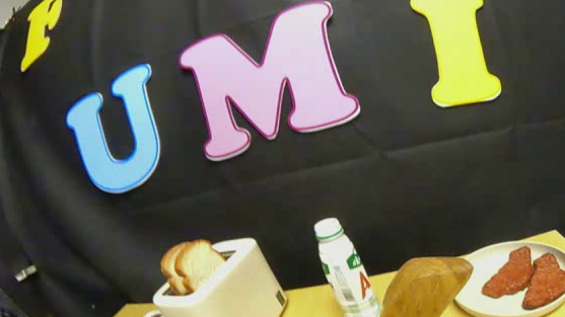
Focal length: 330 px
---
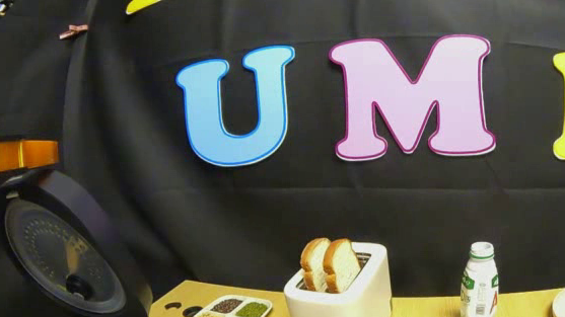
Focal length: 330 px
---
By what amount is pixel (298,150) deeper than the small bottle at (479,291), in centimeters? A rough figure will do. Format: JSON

{"estimate_cm": 38}

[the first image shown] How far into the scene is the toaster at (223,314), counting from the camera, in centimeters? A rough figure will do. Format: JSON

{"estimate_cm": 45}

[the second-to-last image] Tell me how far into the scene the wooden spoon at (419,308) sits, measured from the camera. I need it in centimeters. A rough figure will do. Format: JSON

{"estimate_cm": 10}

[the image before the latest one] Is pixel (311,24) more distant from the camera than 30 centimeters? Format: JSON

{"estimate": true}

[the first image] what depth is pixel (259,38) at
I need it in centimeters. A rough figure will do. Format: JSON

{"estimate_cm": 71}

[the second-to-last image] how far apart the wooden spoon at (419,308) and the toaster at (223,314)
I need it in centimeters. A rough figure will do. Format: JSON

{"estimate_cm": 43}

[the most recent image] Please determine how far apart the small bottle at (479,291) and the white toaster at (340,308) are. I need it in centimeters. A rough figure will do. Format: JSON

{"estimate_cm": 23}

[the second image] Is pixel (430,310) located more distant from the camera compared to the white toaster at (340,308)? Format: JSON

{"estimate": true}

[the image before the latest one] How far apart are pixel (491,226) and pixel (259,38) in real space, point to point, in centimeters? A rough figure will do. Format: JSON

{"estimate_cm": 75}

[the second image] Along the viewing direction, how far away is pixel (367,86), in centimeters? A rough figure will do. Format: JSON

{"estimate_cm": 72}

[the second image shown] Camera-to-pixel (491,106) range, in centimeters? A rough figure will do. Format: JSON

{"estimate_cm": 62}

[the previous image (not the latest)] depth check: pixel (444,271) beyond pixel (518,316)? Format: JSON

{"estimate": false}

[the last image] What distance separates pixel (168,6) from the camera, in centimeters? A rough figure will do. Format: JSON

{"estimate_cm": 82}

